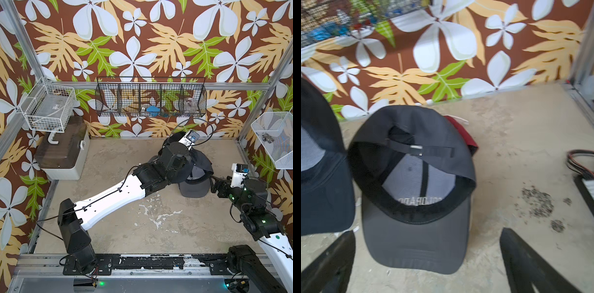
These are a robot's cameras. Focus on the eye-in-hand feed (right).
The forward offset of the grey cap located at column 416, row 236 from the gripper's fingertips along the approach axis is 5 inches.
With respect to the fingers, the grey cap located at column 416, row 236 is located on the left.
